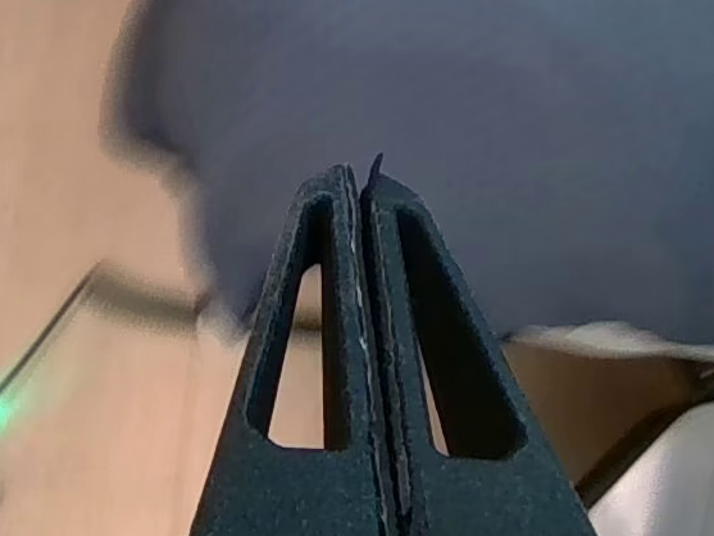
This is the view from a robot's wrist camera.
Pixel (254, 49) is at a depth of 31.5 cm.
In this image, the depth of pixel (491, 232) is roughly 33.0 cm.
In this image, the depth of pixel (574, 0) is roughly 28.7 cm.
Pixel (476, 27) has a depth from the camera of 29.3 cm.
